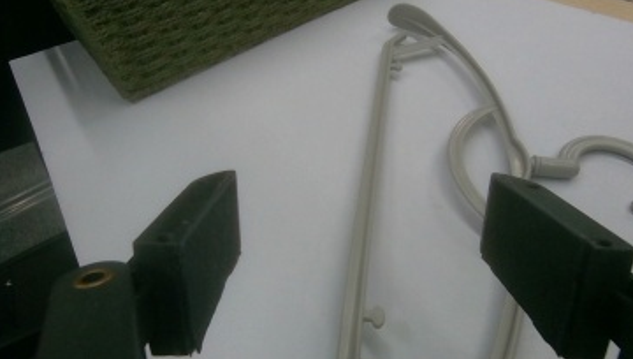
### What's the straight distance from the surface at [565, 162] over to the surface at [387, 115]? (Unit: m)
0.127 m.

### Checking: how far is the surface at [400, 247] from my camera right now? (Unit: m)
0.223 m.

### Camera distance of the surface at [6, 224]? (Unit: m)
1.102 m.

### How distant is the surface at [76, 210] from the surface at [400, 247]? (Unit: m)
0.223 m.

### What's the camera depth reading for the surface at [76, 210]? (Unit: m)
0.271 m.

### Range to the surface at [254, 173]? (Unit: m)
0.276 m.

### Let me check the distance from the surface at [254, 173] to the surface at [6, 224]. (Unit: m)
1.180 m.

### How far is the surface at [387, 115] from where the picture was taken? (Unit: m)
0.303 m.

